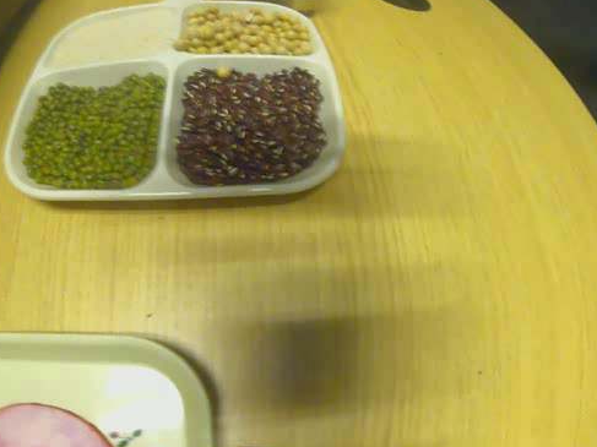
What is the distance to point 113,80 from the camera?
0.174 metres

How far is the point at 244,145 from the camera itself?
163mm

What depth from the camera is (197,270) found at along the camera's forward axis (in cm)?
15.0

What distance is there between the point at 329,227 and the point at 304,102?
69 mm

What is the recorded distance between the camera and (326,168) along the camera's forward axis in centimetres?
15.9

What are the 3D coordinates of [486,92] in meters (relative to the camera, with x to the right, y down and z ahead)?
(0.133, -0.106, 0.234)

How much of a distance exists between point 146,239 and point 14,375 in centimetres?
8.6

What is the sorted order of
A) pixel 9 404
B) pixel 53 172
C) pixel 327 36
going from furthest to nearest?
1. pixel 327 36
2. pixel 53 172
3. pixel 9 404

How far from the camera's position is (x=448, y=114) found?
0.699ft

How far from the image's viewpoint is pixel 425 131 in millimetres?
202

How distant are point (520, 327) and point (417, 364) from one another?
6.3 cm

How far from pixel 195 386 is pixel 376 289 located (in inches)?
3.31

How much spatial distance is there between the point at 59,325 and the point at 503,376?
19.8 cm

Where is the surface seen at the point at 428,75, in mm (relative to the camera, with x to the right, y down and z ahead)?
(88, -110, 228)

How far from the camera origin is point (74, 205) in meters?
0.154

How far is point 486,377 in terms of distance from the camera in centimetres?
15.0

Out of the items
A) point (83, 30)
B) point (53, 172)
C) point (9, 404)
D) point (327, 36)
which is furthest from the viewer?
point (327, 36)

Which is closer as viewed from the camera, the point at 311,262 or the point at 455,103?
the point at 311,262

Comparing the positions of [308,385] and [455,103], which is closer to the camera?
[308,385]

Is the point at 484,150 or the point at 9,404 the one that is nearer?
the point at 9,404

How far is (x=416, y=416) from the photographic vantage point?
13.8cm

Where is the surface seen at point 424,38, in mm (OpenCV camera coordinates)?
(102, -158, 252)

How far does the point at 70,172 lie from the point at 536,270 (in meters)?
0.230
